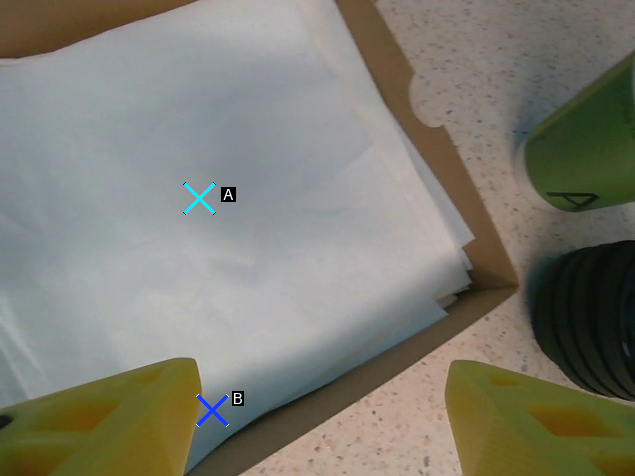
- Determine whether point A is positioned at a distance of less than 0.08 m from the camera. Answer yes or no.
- no
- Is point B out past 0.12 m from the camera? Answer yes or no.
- yes
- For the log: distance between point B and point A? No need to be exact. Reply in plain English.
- About 0.10 m, straight-line.
